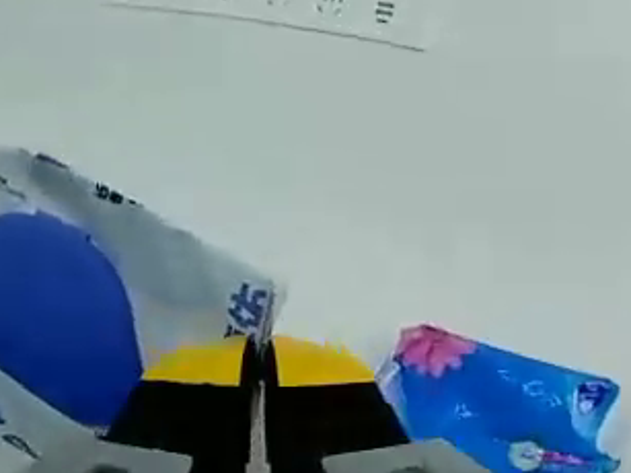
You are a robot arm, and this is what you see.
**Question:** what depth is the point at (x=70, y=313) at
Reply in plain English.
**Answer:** Approximately 5.8 in.

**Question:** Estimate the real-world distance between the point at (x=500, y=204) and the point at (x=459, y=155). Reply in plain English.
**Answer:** Somewhere around 1.5 in.

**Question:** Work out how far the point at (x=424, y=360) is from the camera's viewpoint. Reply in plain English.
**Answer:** 7.6 in from the camera.

